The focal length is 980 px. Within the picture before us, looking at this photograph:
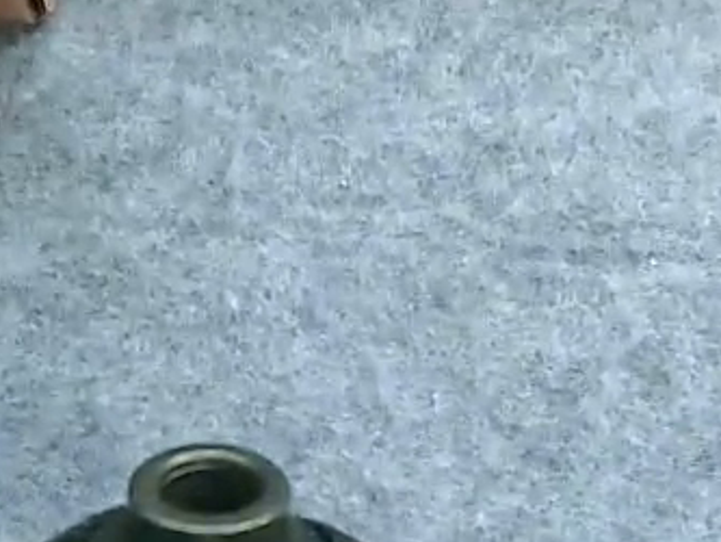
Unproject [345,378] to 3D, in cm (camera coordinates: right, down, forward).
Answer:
(-0.3, 2.1, 18.8)

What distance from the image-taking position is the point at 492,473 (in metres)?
0.186

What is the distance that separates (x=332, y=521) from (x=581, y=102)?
0.327 feet

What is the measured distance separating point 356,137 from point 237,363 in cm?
5.2

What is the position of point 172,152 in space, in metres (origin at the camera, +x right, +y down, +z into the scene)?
(-0.037, -0.023, 0.196)

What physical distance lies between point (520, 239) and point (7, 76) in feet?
0.352

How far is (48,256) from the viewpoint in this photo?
0.612ft

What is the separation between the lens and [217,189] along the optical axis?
0.639ft

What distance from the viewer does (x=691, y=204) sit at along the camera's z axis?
20.7 cm

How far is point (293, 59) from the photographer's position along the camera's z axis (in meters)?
0.204

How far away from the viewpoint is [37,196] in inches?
7.47

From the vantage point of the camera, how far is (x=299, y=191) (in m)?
0.197

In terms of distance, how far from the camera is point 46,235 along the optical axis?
0.616 ft

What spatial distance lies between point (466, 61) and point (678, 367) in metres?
0.075

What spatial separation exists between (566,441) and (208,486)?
9.3cm

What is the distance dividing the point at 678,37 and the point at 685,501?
97 millimetres

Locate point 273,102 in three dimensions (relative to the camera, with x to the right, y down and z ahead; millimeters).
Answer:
(-18, -34, 201)

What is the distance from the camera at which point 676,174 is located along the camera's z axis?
0.208 m
